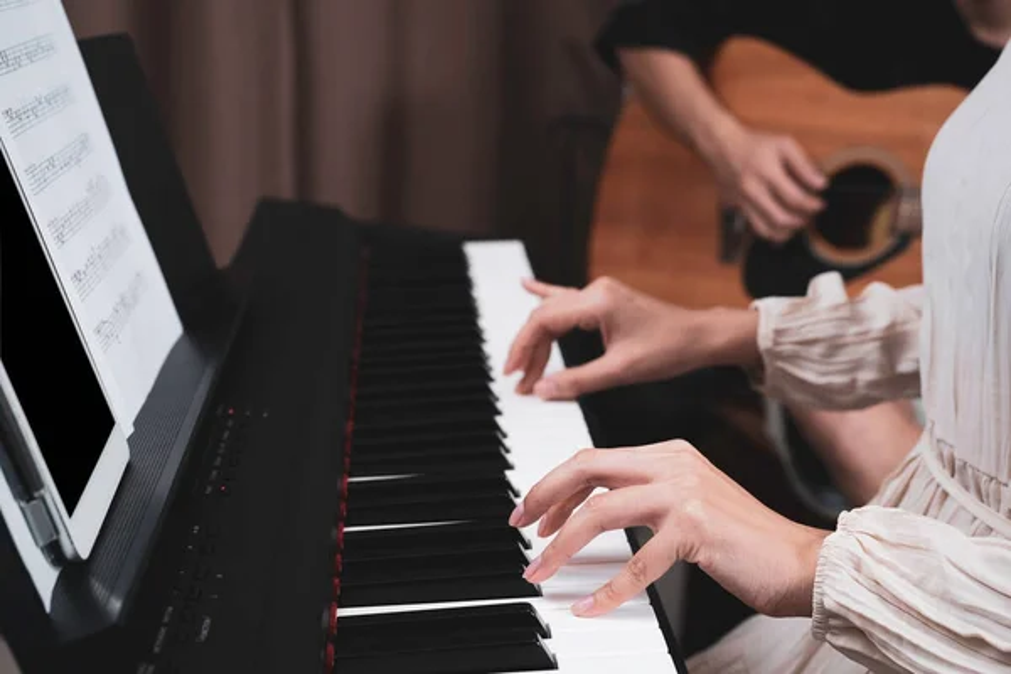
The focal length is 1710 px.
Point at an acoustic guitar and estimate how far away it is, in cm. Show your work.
Pixel: (710, 236)
Endpoints: (592, 230), (962, 98)
Size in the image = √((962 - 592)² + (230 - 98)²) = 393 px
True size ≈ 36.2 cm
Distance = focal length · true size / size in the image = 1710 · 36.2 / 393 = 157.5 cm
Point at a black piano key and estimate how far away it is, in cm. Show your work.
Pixel: (437, 629)
Endpoints: (331, 639), (543, 620)
Size in the image = √((543 - 331)² + (639 - 620)²) = 213 px
True size ≈ 10.2 cm
Distance = focal length · true size / size in the image = 1710 · 10.2 / 213 = 81.9 cm
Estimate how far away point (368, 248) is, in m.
1.25
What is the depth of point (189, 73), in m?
1.58
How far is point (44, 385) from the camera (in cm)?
79.6
